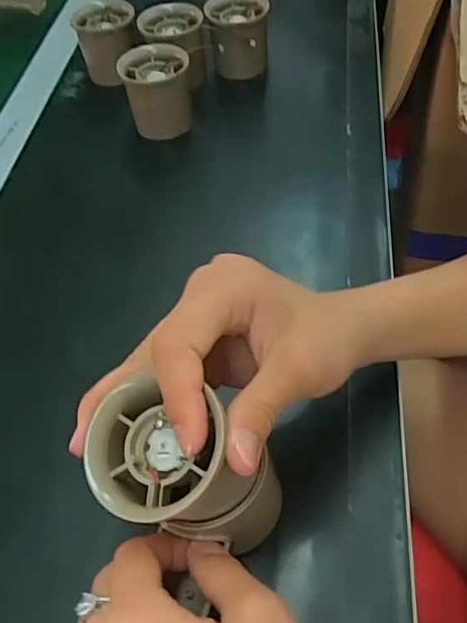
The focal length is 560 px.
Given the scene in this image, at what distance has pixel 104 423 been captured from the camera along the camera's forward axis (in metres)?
0.215

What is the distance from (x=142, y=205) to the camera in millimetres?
458

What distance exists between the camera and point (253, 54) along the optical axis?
1.705 ft

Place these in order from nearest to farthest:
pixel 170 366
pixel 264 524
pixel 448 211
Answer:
pixel 170 366
pixel 264 524
pixel 448 211

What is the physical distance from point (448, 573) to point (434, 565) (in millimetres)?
13

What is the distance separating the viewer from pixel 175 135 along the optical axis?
49.5 cm

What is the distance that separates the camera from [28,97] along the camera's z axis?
1.841ft

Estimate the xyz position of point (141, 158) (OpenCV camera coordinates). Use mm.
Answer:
(-76, -126, 482)

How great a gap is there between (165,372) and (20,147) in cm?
37.2

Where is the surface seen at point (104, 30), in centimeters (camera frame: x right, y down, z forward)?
(-11.4, -24.8, 52.9)

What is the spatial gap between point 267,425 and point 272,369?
0.022m

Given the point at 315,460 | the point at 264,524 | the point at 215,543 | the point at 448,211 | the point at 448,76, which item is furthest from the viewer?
the point at 448,211

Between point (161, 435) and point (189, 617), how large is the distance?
0.214ft

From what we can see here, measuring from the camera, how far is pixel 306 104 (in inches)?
21.16

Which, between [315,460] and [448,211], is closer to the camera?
[315,460]

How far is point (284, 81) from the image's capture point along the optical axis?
55.1 centimetres

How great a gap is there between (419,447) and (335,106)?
1.069 ft

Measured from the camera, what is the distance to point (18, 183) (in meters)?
0.464

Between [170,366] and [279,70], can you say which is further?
[279,70]

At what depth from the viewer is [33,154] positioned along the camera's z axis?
1.586 feet

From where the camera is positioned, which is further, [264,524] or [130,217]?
[130,217]

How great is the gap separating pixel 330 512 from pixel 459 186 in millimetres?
326

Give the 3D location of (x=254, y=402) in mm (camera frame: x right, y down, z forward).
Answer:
(8, 34, 207)
